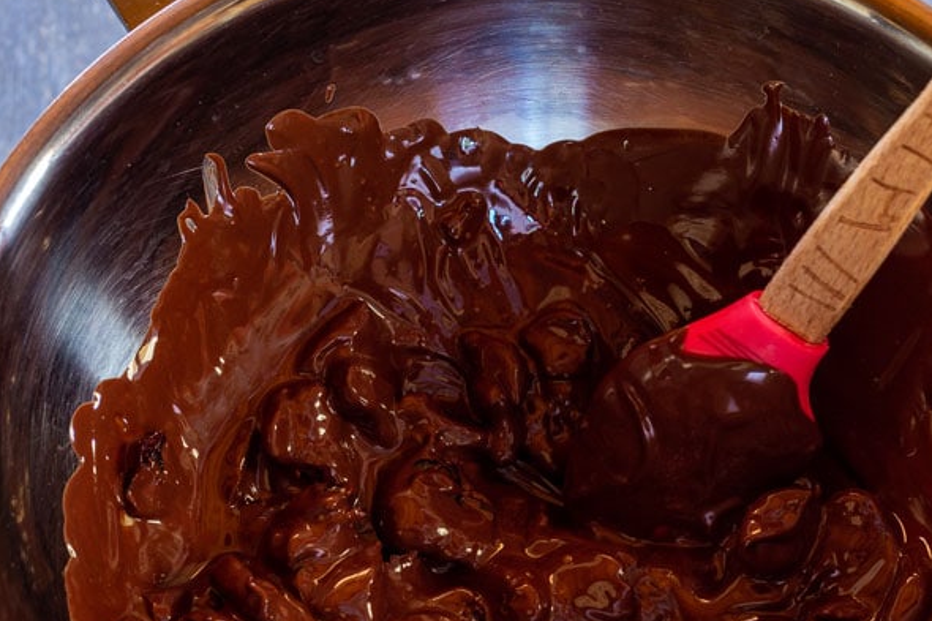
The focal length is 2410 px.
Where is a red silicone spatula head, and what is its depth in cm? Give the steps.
Location: (757, 342)
Edge pixels: (694, 319), (815, 368)
Apparent size = √((815 − 694)² + (368 − 319)²) = 131 px
True size ≈ 2.5 cm
Distance from the camera = focal length × true size / apparent size = 2410 × 2.5 / 131 = 46.0 cm
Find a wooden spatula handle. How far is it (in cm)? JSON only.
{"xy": [909, 163], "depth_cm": 41.0}
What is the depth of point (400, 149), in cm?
46.5
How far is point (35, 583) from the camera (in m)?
0.422
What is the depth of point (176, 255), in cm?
45.4
